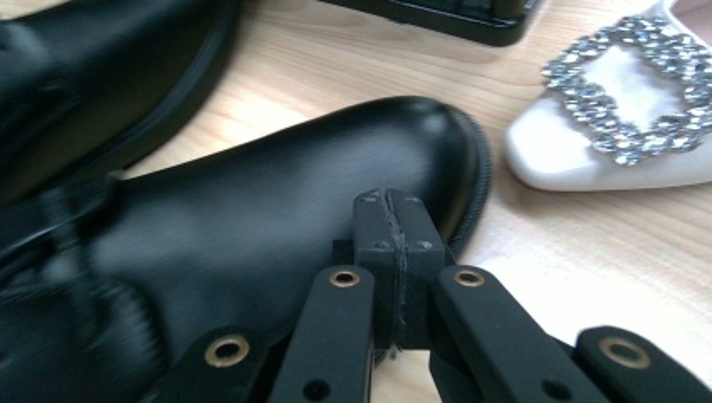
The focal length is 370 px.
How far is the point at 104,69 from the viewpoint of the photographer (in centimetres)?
18.1

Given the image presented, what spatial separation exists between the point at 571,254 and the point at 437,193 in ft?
0.23

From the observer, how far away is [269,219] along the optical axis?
0.12 metres

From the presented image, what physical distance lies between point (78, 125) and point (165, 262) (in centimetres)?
11.5

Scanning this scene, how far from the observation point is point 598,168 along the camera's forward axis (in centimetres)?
13.0

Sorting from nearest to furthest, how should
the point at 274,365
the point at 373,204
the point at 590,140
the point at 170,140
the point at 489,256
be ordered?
the point at 274,365, the point at 373,204, the point at 590,140, the point at 489,256, the point at 170,140

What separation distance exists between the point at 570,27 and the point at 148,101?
233 millimetres

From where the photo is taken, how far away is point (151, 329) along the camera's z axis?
0.10 metres

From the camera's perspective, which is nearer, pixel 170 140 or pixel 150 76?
pixel 150 76

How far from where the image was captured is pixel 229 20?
0.754 ft

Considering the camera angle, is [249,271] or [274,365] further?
[249,271]

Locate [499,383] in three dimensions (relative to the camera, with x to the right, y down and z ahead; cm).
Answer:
(1.9, 2.4, 4.8)

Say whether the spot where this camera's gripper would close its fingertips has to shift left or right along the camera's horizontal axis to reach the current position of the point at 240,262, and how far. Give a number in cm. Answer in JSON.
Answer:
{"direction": "left", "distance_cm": 4.4}

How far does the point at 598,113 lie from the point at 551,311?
0.249 feet

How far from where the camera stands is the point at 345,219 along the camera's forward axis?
0.12 meters

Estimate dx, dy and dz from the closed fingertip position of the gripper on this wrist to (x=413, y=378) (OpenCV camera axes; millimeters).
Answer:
(14, 63, 30)

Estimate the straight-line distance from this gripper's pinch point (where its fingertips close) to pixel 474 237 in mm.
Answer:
64

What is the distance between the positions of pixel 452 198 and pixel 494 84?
96mm

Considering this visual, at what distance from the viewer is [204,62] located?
0.22 meters

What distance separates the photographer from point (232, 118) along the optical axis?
0.722 ft

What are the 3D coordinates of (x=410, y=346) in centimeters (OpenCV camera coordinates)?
(1.3, 3.3, 8.3)

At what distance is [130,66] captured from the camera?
0.19 meters

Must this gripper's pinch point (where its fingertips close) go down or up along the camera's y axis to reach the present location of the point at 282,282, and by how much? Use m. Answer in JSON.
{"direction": "down", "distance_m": 0.018}

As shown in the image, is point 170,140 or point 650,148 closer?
point 650,148

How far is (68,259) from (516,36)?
219 mm

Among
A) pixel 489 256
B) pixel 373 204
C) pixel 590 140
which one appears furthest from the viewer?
pixel 489 256

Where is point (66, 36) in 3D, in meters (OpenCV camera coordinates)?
(-0.137, -0.079, 0.172)
